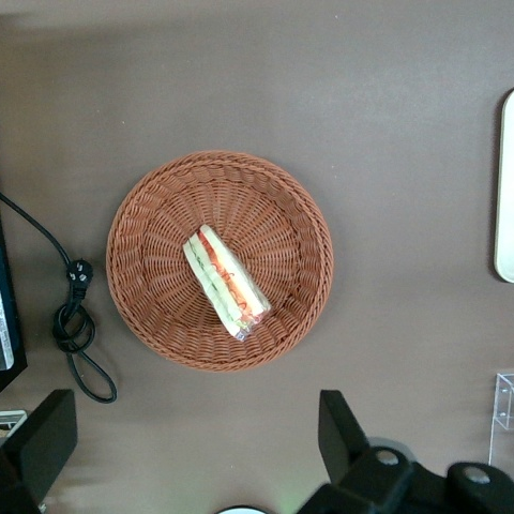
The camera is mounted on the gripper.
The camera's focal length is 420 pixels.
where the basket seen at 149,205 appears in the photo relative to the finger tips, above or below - Above.
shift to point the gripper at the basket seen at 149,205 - Left: 9.4 cm and up: 6.3 cm.
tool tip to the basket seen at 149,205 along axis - 39.7 cm.
